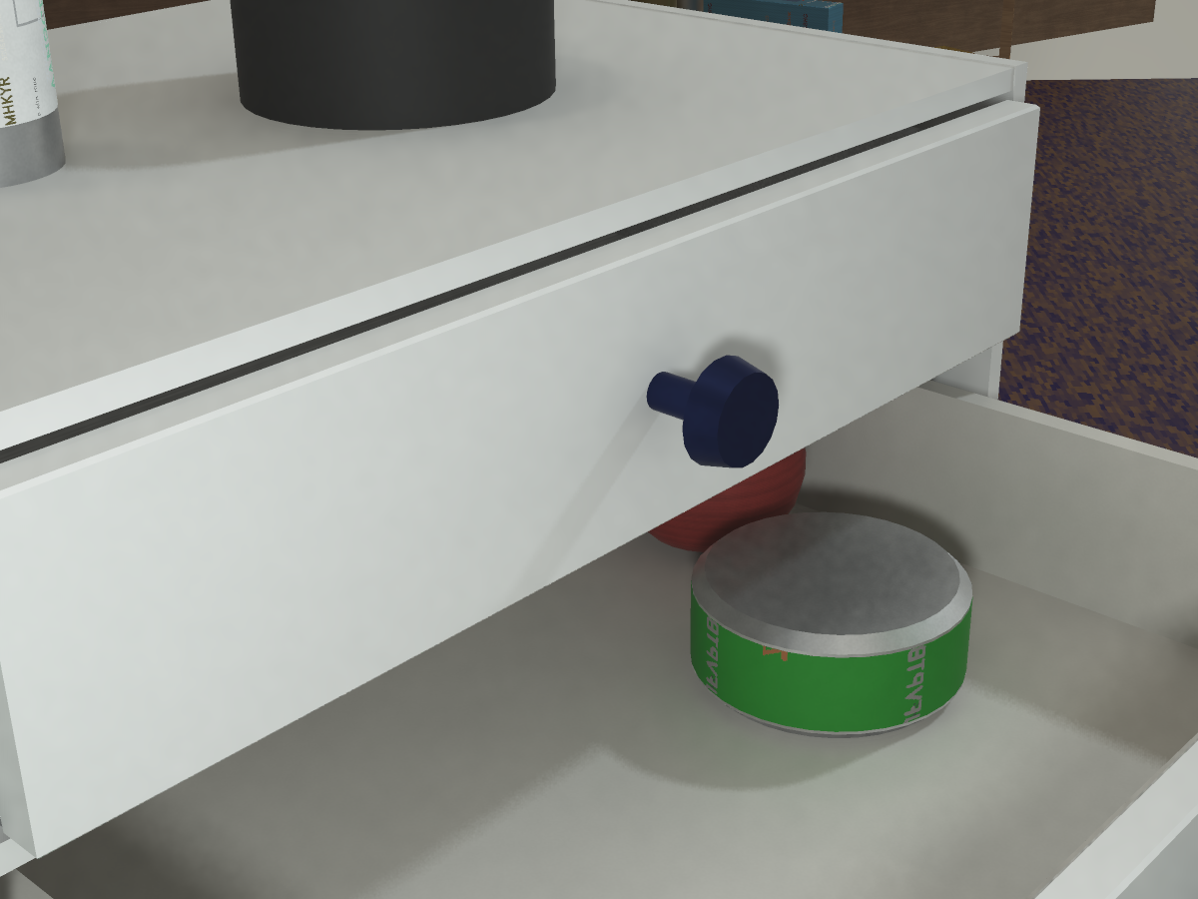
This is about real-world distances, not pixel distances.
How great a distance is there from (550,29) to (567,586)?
7.43 inches

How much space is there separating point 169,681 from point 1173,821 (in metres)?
0.203

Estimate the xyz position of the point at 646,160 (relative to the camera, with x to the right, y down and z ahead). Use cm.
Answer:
(1.2, -7.5, 45.4)

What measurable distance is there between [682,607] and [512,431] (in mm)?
197

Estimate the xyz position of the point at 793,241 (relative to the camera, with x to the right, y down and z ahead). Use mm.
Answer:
(51, -55, 459)

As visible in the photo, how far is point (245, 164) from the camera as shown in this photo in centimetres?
45.6

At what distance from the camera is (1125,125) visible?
4722 millimetres

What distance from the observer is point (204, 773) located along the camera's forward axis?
0.499 meters

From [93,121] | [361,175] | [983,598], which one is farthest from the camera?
[983,598]

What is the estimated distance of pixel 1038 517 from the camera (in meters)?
0.577

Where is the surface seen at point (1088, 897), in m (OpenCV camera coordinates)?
(0.093, 0.085, 0.332)

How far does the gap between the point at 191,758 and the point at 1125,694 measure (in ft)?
0.984

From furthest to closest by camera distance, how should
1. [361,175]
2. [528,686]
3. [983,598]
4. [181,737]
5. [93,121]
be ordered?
[983,598] → [528,686] → [93,121] → [361,175] → [181,737]

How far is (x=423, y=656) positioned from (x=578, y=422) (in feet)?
0.545

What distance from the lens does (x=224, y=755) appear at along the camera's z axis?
358mm

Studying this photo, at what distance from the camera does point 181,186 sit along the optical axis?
0.439 metres

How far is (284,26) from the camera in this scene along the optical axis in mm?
482

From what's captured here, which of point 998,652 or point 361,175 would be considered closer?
point 361,175

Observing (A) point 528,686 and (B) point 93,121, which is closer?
(B) point 93,121

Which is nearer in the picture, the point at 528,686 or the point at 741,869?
the point at 741,869

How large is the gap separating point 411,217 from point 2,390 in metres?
0.121

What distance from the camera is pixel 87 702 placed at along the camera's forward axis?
0.328m

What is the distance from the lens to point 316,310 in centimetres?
35.9
